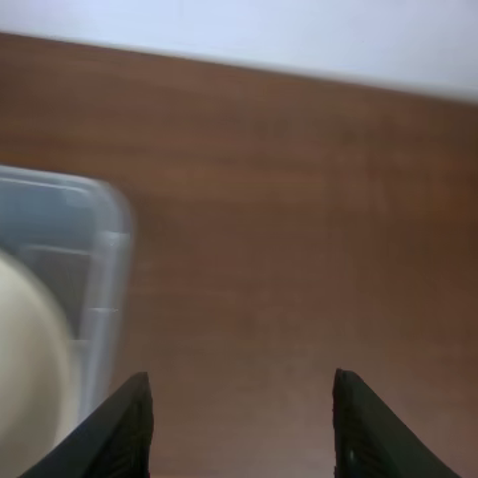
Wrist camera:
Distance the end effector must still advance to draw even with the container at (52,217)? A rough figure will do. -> 268 millimeters
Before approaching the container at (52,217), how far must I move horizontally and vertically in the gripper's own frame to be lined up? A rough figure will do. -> 156 millimeters left / 65 millimeters down
